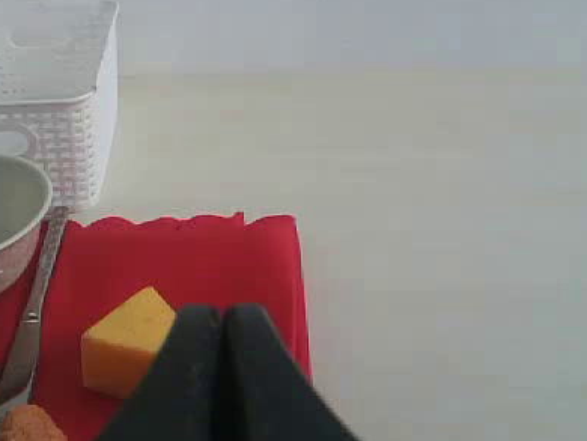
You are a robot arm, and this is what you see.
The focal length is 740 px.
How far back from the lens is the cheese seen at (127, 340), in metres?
~0.342 m
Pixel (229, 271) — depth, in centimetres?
~43.2 cm
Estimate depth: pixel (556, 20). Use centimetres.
~69.8 cm
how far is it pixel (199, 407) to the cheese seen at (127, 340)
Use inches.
~10.4 in
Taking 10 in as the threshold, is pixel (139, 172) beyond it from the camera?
yep
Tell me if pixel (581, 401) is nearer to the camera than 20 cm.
nope
